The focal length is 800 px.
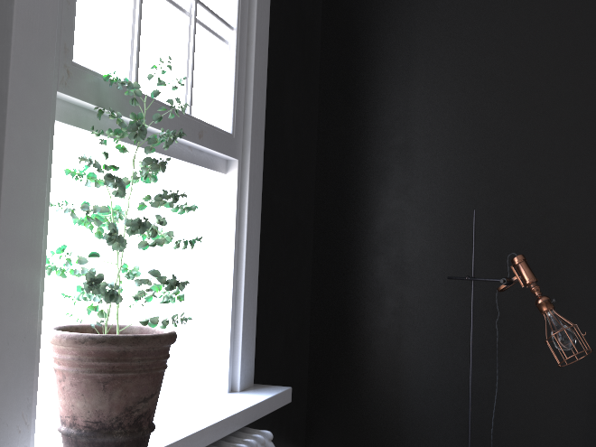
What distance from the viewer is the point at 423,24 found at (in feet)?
16.0

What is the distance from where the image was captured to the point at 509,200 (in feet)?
15.4

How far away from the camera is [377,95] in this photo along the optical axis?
495cm

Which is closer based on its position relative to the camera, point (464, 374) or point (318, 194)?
point (464, 374)

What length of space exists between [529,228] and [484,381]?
926 millimetres

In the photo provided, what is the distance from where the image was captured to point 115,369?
7.15 ft

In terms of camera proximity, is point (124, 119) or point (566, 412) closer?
point (124, 119)

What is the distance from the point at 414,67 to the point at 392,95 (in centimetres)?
21

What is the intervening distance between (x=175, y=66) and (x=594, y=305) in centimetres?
287

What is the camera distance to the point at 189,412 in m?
2.93

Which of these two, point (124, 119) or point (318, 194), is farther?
point (318, 194)

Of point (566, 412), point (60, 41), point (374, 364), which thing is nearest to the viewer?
point (60, 41)

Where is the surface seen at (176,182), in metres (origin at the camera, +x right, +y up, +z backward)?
(-0.55, 0.18, -3.61)

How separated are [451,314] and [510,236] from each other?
573 millimetres

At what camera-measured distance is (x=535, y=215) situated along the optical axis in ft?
15.2

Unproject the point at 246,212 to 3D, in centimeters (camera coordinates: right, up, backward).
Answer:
(-22, 5, -347)

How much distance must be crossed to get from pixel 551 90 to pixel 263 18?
1.95m

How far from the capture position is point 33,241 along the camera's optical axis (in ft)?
6.56

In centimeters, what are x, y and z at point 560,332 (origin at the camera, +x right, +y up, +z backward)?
(123, -51, -378)

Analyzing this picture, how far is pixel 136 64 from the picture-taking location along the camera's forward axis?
2.58 meters

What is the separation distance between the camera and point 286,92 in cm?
442

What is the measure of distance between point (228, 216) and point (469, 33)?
7.26 feet

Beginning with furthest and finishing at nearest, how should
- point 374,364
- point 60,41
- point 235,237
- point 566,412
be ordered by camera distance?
point 374,364 → point 566,412 → point 235,237 → point 60,41
